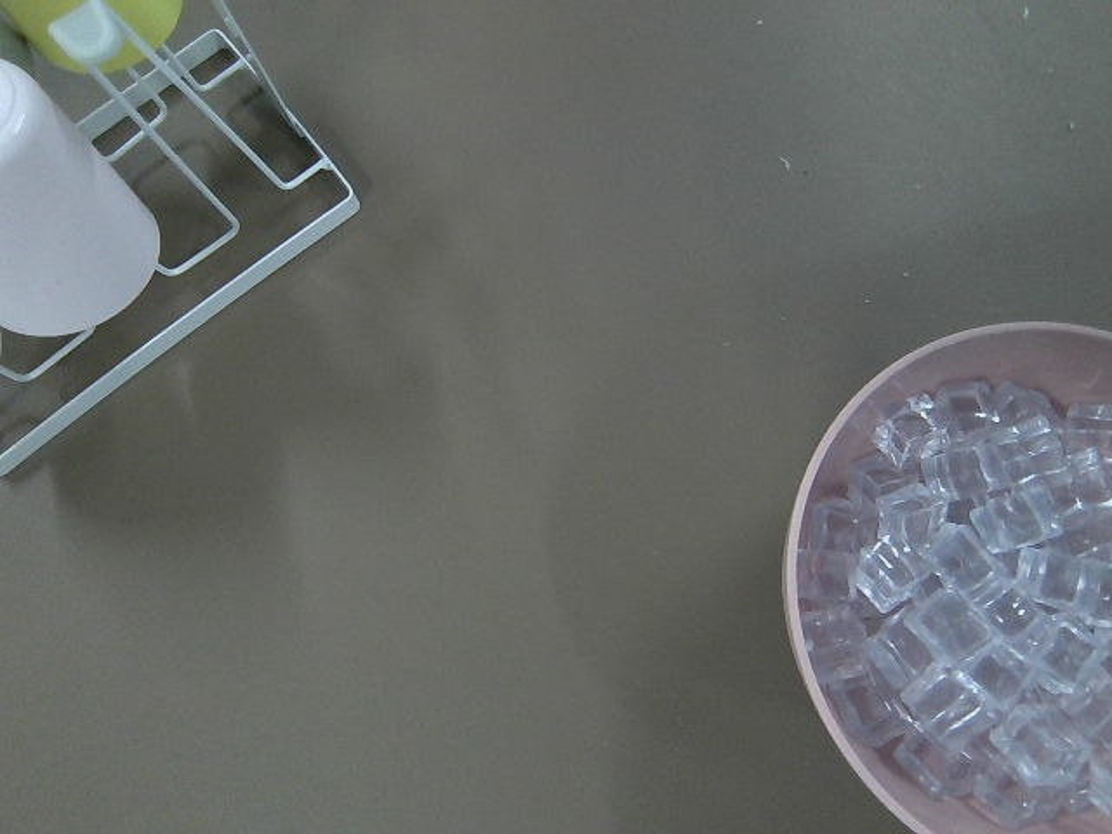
Is the ice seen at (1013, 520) less broad than 1.8 inches?
yes
To get the pink bowl seen at (1064, 360) to the ice, which way does it have to go in the frame: down or up?
down
left or right: which way must the pink bowl seen at (1064, 360) shift to be centred horizontally in the frame?
left
